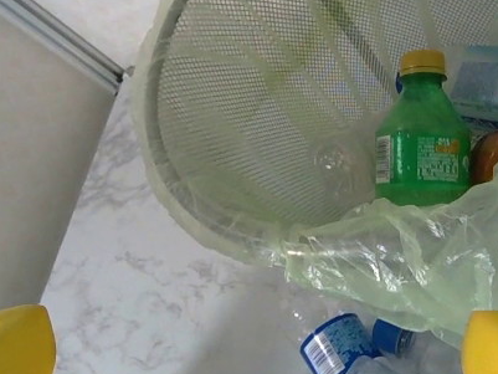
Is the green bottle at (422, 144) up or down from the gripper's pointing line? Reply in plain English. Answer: In the end effector's frame, pointing straight at the green bottle at (422, 144) requires the gripper to move down.
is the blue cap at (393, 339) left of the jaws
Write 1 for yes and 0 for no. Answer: 0
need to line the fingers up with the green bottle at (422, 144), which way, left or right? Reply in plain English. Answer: In the photo, the green bottle at (422, 144) is found to the right of the gripper.
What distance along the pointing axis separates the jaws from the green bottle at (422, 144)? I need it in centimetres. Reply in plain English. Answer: The forward offset of the green bottle at (422, 144) from the gripper's fingertips along the tool axis is 20.8 cm.
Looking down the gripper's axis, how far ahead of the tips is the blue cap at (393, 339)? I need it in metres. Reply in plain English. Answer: The axial distance from the jaws to the blue cap at (393, 339) is 0.207 m.
